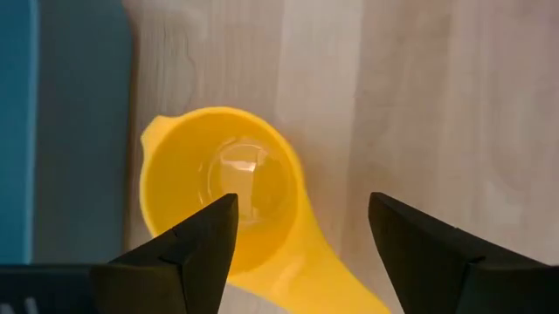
What would it take, sideways and vertically, for the arm to point at the handle near 323,279? No need to be exact. right: 1 cm, then down: 4 cm
How far is the yellow measuring cup near 219,187 from my fingertips? No need to be exact. 8 cm
